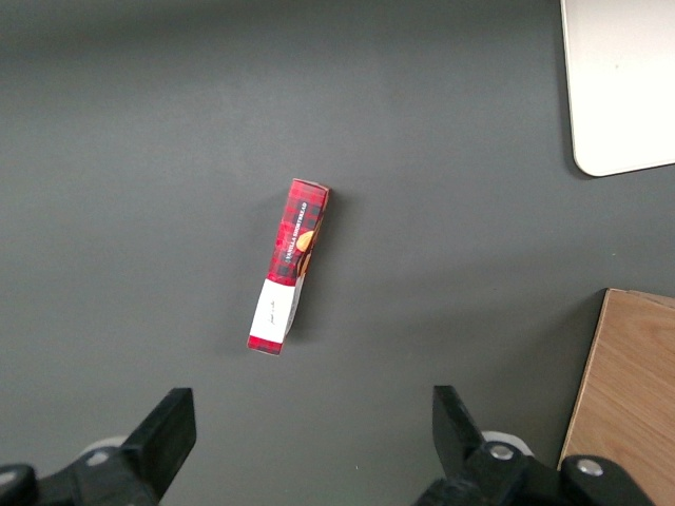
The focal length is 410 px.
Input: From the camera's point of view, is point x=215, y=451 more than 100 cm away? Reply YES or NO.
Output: NO
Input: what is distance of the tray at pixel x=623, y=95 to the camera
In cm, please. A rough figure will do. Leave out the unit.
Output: 52
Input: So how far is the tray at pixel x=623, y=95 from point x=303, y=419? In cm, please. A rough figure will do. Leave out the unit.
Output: 61
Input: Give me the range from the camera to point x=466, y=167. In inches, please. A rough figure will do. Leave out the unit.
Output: 21
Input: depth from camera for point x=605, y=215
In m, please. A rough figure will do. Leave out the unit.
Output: 0.54
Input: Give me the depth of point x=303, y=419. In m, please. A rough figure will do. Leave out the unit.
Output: 0.60
